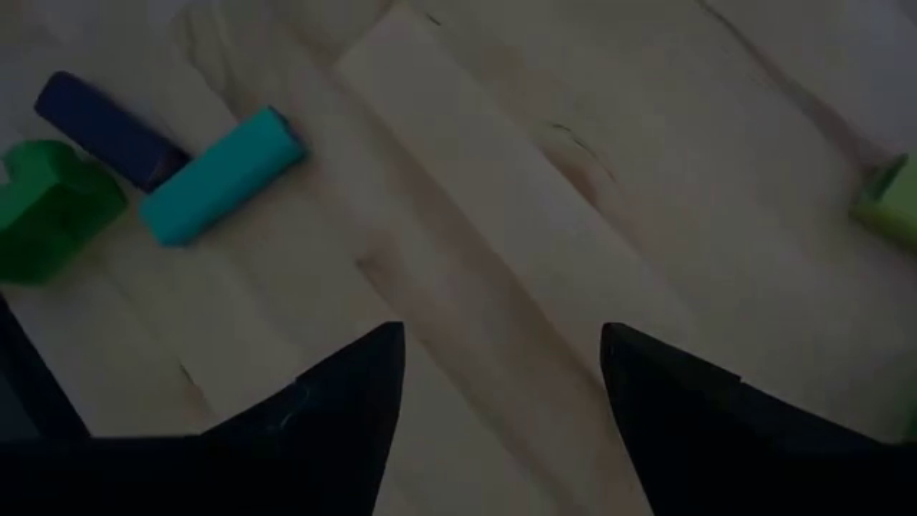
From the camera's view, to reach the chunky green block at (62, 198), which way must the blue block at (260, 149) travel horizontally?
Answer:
left
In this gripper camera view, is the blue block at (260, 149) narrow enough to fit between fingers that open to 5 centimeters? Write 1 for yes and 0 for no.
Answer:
1
